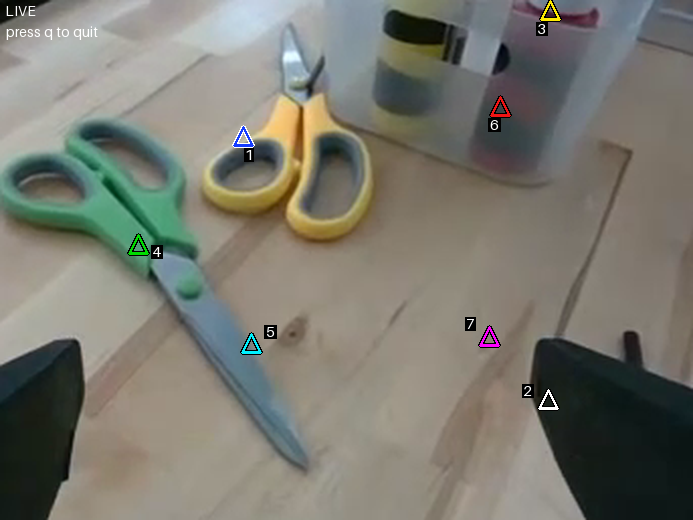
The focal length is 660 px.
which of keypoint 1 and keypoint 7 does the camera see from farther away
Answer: keypoint 1
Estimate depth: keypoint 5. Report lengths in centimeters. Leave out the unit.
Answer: 24.1
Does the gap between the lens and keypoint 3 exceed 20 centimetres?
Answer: Yes
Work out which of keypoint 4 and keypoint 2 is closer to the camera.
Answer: keypoint 2
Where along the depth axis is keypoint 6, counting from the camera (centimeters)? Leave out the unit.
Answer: 30.2
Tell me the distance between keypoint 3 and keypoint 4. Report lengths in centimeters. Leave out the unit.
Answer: 18.9
